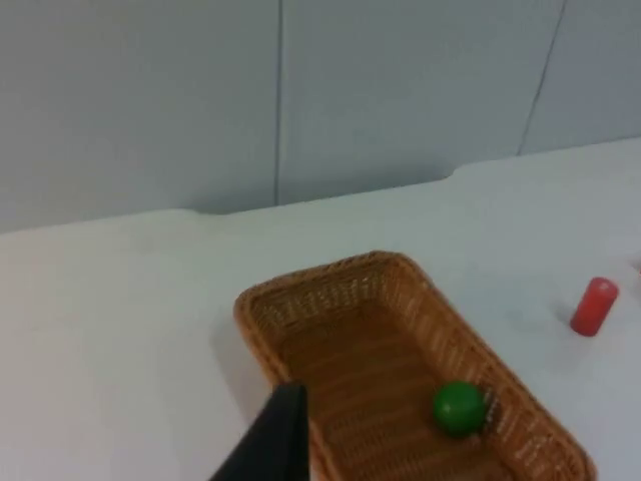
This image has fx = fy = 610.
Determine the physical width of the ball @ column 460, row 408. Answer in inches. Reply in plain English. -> The estimated width of the ball @ column 460, row 408 is 1.8 in.
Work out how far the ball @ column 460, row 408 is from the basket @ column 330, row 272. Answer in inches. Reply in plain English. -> The Euclidean distance from the ball @ column 460, row 408 to the basket @ column 330, row 272 measures 7.3 in.
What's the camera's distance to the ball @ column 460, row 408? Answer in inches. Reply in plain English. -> The ball @ column 460, row 408 sits 20.1 in from the camera.
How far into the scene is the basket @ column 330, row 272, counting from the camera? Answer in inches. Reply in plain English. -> Looking through the camera, the basket @ column 330, row 272 is about 24.3 in away.
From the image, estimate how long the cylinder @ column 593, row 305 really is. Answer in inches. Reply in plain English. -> The length of the cylinder @ column 593, row 305 is about 2.7 in.
